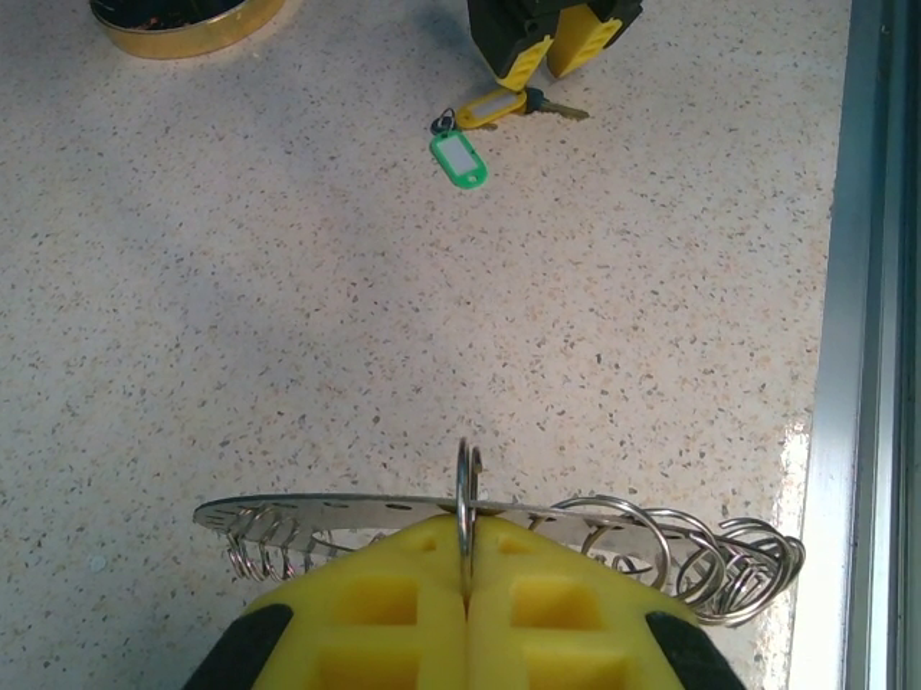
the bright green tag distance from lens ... 34.4cm
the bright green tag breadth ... 2.2cm
